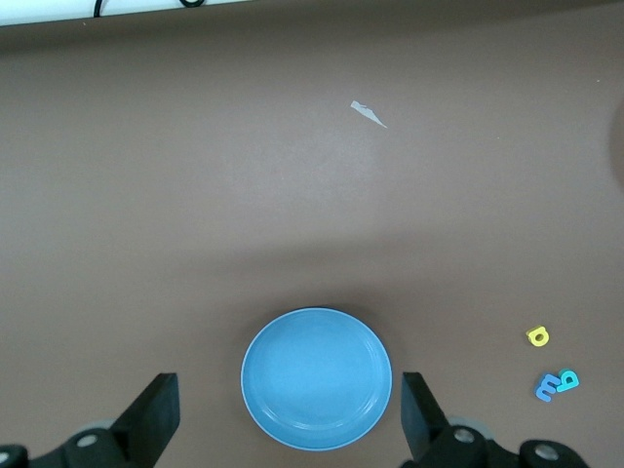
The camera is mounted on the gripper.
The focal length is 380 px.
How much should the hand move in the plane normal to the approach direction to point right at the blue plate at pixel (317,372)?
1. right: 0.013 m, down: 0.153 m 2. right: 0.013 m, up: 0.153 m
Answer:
1.
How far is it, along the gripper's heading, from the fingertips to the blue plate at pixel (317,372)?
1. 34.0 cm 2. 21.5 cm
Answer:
1.
